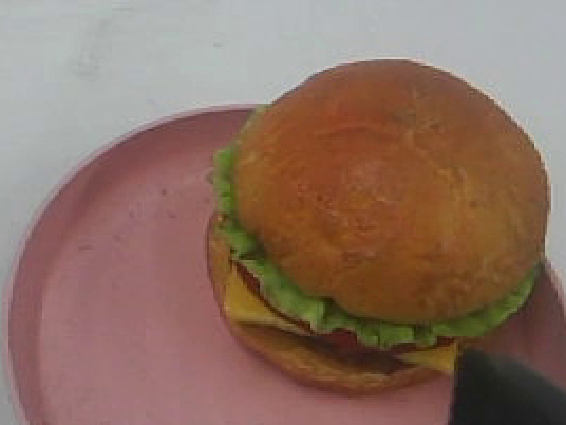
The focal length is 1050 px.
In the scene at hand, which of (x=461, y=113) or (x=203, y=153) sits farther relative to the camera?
(x=203, y=153)

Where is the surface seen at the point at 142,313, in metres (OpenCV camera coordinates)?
(-0.054, 0.040, 0.408)

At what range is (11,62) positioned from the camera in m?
0.496

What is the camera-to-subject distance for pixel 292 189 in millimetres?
347

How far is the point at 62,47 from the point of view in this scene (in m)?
0.506

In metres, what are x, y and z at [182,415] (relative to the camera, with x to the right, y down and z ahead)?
(-0.036, 0.073, 0.384)

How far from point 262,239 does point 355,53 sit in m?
0.197

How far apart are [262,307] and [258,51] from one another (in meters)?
0.193

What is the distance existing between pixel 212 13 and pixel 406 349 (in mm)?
242

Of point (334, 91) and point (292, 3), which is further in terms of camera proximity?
point (292, 3)

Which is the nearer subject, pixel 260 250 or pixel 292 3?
pixel 260 250

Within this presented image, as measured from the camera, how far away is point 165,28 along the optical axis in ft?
1.720

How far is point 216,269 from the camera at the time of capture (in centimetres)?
38.9

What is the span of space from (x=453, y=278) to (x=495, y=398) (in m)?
0.233

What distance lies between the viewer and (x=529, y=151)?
360 millimetres

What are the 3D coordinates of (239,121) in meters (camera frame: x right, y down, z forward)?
(-0.018, -0.039, 0.448)

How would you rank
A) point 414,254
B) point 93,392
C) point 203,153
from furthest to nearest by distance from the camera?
1. point 203,153
2. point 93,392
3. point 414,254

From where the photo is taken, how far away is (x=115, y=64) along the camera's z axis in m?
0.503

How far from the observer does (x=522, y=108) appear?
1.703 feet

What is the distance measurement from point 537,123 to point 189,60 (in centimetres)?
16.7

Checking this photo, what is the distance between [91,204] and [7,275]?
0.185 feet

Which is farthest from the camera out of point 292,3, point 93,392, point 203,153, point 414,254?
point 292,3

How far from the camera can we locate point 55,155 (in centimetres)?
46.2
